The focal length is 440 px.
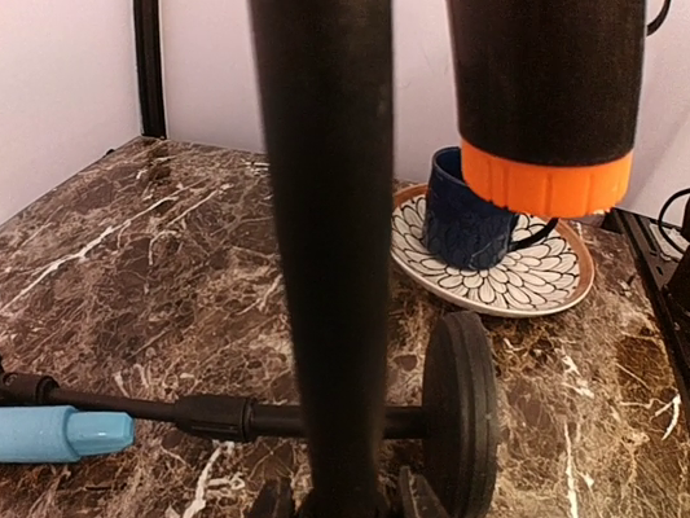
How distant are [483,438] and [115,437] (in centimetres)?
17.9

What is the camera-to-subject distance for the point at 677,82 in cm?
43.1

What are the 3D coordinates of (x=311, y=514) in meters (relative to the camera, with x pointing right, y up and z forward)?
(-0.006, -0.047, 0.073)

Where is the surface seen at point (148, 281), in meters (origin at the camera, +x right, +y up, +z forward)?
(-0.169, -0.019, 0.356)

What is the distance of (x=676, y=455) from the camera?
0.241 meters

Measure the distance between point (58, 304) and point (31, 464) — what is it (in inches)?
5.97

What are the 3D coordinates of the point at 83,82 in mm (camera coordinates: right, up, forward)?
(-362, 247, 510)

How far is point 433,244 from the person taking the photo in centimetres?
39.6

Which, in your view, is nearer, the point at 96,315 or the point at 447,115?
the point at 96,315

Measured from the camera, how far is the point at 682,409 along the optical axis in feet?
0.900

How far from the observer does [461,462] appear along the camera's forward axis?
15.7 cm

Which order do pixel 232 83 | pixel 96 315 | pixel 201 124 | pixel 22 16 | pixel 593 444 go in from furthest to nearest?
pixel 201 124 > pixel 232 83 > pixel 22 16 > pixel 96 315 > pixel 593 444

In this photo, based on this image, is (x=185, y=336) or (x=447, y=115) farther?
(x=447, y=115)

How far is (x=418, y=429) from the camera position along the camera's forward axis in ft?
0.671

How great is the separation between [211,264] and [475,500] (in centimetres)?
29.9

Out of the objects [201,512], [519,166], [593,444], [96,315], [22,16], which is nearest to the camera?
[519,166]

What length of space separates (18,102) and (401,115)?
1.635 feet

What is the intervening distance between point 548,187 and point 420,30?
1.727 feet

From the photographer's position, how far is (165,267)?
1.224ft

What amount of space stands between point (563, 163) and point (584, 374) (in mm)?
310

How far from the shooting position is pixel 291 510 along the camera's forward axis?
7.4cm

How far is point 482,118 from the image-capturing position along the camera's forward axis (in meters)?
0.063
